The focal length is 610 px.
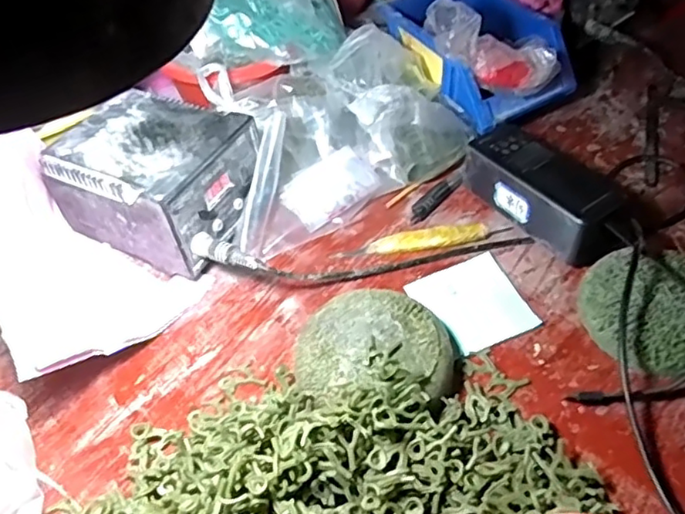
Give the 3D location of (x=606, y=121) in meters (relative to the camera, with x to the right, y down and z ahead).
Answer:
(0.267, -0.137, 0.620)

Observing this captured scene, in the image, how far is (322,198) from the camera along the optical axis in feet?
1.75

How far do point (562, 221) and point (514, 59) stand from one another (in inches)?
7.46

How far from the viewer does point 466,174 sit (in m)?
0.55

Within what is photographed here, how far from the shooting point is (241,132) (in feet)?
1.61

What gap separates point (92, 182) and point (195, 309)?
124 mm

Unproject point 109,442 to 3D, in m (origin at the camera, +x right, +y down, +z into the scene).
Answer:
(-0.156, 0.124, 0.411)

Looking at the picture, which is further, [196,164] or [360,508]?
[196,164]

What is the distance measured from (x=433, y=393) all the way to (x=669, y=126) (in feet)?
1.34

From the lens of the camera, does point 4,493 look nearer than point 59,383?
Yes

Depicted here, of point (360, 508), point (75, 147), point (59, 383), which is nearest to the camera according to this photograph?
point (360, 508)

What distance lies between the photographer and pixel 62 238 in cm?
50.4

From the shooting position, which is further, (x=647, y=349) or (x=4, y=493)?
(x=647, y=349)

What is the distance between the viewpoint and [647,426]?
15.66 inches

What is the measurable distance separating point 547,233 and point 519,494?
0.21 metres

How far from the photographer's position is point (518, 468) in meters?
0.37

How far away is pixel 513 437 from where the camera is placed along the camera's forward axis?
1.278ft

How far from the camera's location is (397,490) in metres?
0.36

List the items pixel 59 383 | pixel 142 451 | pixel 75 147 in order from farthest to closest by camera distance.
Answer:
pixel 75 147
pixel 59 383
pixel 142 451

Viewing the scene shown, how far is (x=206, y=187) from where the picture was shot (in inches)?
18.56

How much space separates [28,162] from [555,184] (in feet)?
1.37

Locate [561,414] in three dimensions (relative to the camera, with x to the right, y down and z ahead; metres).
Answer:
(0.147, 0.106, 0.412)

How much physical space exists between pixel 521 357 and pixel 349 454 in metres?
0.15
